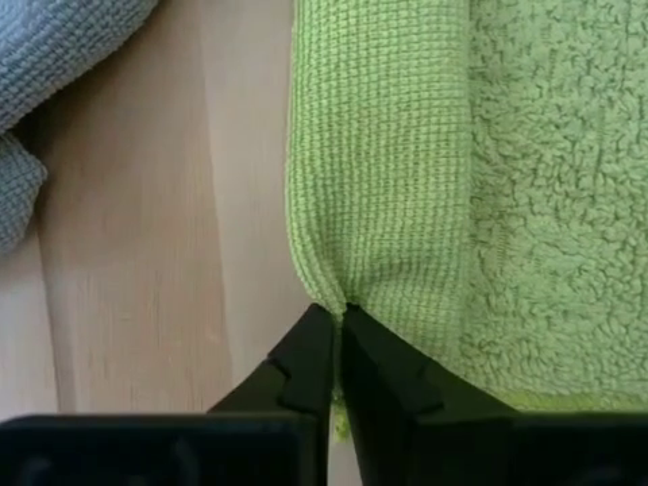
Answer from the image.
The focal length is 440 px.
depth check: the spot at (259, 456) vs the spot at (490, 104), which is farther The spot at (490, 104).
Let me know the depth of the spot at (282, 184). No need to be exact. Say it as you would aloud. Eleven centimetres.
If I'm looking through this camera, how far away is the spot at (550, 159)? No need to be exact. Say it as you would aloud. Ten centimetres.
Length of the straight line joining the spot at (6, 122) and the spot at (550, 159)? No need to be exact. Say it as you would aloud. Twelve centimetres.
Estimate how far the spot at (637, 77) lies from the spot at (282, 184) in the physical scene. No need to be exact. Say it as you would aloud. Eight centimetres.
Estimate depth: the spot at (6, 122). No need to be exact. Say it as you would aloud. Nine centimetres.
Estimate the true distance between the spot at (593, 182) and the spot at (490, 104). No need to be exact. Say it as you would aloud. Three centimetres.
